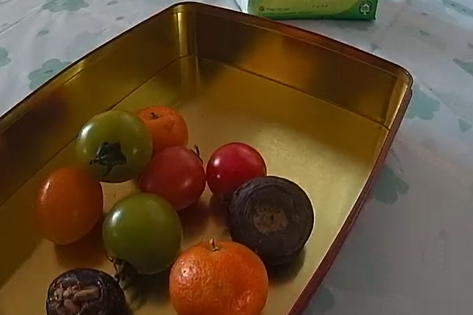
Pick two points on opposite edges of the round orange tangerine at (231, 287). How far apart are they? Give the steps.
Real size ≈ 4.0 cm
Opposite edges: (169, 270), (267, 297)
Apparent size = √((267 − 169)² + (297 − 270)²) = 102 px
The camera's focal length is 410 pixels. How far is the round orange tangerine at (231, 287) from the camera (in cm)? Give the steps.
Depth = focal length × real size / apparent size = 410 × 4.0 / 102 = 16.1 cm
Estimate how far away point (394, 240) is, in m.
0.20
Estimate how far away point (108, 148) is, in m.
0.18
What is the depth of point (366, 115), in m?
0.26
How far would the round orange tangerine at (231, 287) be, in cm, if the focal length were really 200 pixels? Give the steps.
Depth = focal length × real size / apparent size = 200 × 4.0 / 102 = 7.8 cm
